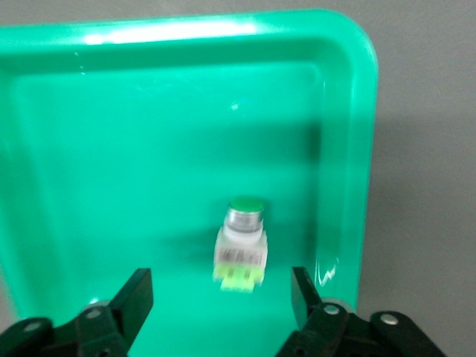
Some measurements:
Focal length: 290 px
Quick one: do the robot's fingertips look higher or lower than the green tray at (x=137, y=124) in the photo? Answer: lower
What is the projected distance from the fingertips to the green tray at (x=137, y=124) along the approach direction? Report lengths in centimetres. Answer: 4.8
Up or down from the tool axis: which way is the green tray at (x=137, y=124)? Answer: up
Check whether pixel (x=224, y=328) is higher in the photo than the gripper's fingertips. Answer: no
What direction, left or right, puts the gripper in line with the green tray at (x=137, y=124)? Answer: left
